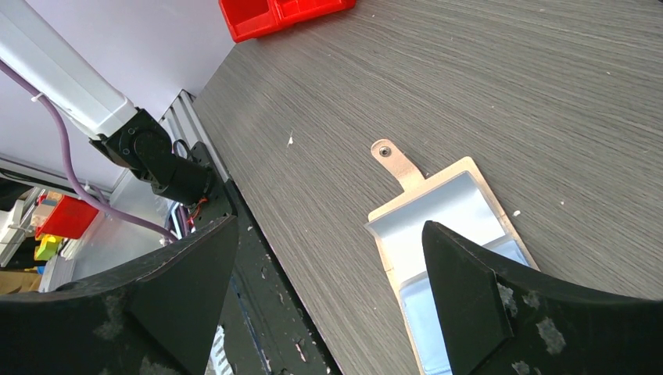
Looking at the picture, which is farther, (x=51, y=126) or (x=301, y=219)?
(x=51, y=126)

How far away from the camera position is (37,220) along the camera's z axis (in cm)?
72.8

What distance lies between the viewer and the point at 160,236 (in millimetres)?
542

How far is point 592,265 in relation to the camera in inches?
8.22

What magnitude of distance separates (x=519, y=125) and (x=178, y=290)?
10.55 inches

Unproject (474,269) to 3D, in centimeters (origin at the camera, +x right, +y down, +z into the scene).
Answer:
(4.0, 2.3, 9.5)

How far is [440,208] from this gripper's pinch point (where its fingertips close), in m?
0.135

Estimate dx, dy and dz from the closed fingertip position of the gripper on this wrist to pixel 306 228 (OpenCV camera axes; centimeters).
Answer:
(-2.6, 2.6, 21.5)

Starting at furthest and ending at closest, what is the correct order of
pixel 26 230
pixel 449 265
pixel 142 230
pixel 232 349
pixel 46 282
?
pixel 26 230, pixel 46 282, pixel 142 230, pixel 232 349, pixel 449 265

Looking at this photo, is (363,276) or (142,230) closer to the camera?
(363,276)

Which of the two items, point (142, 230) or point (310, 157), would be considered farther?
point (142, 230)

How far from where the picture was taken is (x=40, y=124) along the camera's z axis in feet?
2.010

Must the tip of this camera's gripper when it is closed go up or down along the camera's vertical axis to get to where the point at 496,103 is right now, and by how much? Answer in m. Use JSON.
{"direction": "up", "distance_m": 0.089}

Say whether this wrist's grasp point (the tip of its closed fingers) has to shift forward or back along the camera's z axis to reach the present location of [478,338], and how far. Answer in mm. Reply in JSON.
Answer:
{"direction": "back", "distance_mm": 57}

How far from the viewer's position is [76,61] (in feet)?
1.189

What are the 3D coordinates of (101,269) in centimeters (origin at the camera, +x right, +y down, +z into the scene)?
(-44.3, 15.4, 63.9)

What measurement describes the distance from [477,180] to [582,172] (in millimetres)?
68

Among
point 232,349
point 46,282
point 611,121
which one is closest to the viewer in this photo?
point 611,121

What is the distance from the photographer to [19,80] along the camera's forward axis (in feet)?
1.145

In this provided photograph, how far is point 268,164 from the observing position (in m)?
0.446

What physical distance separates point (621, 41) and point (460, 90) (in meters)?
0.115

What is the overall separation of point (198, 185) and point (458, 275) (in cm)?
42.9

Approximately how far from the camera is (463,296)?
10.3 centimetres

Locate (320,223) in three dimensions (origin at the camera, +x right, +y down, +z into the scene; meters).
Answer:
(-0.013, 0.036, 0.355)

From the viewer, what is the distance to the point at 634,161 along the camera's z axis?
0.704ft

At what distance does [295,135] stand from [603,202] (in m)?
0.319

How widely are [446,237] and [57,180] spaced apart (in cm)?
80.9
